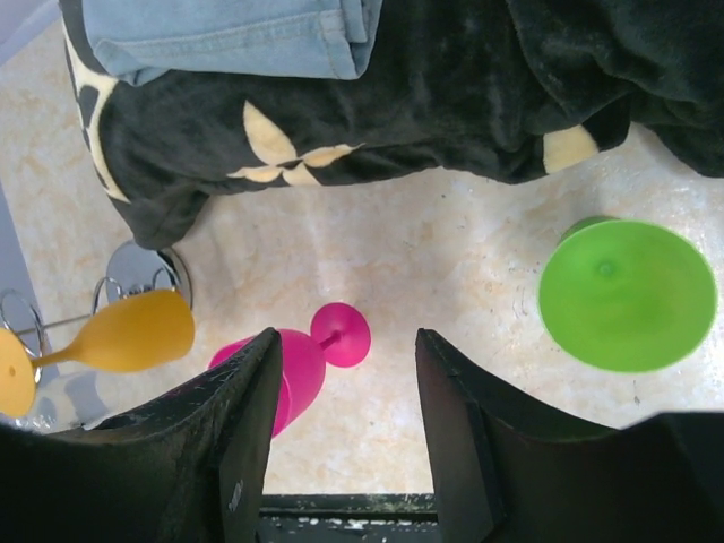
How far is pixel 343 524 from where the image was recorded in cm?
53.8

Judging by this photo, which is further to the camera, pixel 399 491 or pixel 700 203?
pixel 399 491

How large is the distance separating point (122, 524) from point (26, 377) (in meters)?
0.378

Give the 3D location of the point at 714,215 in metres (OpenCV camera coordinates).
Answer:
(0.276, -0.047, 0.343)

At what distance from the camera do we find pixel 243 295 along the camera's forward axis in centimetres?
54.8

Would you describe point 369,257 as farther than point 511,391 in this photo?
Yes

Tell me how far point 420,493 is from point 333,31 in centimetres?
45.9

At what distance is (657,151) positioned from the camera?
351mm

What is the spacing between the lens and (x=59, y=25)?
611 millimetres

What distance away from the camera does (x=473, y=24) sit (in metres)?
0.240

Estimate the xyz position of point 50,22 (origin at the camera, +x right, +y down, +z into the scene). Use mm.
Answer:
(-438, -356, 617)

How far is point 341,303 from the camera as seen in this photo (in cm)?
49.2

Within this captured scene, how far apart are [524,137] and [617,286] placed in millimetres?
126

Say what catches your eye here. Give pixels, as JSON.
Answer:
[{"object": "green glass", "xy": [627, 294]}, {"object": "magenta glass", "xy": [296, 375]}]

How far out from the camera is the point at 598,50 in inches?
9.13

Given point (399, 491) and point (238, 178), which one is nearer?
point (238, 178)

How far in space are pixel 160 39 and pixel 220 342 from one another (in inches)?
15.73

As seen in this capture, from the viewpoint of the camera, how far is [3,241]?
0.744 meters
